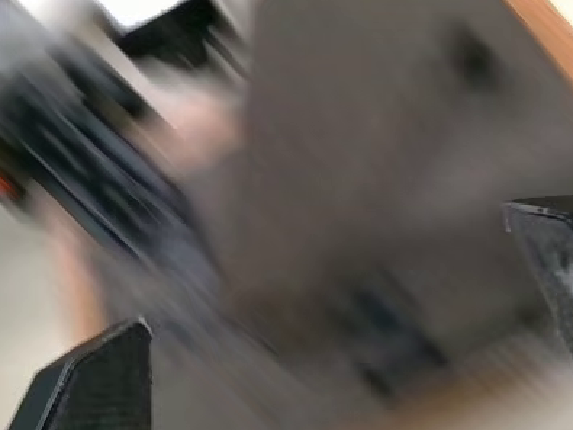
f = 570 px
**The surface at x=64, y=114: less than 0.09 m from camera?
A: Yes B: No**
B

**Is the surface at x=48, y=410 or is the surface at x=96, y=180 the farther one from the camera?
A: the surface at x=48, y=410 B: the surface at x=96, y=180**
B

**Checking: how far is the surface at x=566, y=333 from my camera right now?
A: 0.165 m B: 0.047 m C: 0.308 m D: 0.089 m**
D

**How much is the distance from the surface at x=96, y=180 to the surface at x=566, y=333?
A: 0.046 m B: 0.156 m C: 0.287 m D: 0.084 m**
B

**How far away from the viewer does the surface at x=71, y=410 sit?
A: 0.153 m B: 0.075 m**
B

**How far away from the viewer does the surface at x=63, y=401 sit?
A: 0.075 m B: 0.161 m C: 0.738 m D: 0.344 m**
A

